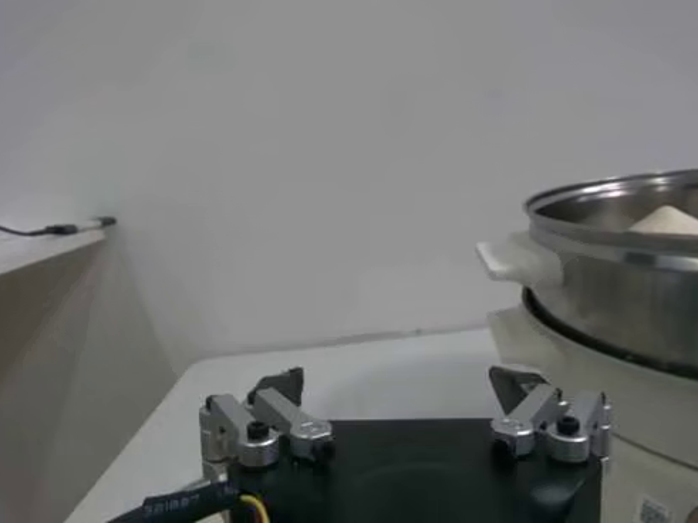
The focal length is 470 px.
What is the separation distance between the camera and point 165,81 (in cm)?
62.5

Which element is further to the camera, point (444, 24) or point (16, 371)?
point (16, 371)

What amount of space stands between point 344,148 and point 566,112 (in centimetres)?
29.7

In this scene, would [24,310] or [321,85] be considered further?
[24,310]

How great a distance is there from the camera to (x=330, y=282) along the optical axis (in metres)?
0.68

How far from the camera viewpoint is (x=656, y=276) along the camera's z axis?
8.82 inches

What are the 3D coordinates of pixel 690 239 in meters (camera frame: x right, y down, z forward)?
(0.161, -0.010, 0.210)

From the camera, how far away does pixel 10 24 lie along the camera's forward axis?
0.62m

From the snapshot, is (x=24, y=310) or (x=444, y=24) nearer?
(x=444, y=24)

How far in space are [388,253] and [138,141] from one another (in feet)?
1.23

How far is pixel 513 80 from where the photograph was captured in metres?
0.59

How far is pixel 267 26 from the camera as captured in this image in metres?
0.60

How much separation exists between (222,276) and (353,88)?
31.9 centimetres

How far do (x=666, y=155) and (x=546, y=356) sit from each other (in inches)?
18.53

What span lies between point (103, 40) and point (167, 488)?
21.57 inches

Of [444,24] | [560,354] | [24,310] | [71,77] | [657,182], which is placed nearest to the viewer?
[560,354]

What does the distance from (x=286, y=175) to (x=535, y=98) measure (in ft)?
1.13

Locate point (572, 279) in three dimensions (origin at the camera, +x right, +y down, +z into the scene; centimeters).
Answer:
(13.4, 1.1, 27.2)

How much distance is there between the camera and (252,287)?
68.7 cm

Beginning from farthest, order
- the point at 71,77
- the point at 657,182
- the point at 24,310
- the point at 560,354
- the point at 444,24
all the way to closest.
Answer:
the point at 24,310 → the point at 71,77 → the point at 444,24 → the point at 657,182 → the point at 560,354

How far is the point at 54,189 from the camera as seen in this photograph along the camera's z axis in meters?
0.67

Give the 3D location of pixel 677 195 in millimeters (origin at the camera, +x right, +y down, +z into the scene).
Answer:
(290, -58, 394)

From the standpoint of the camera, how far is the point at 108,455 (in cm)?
76.9
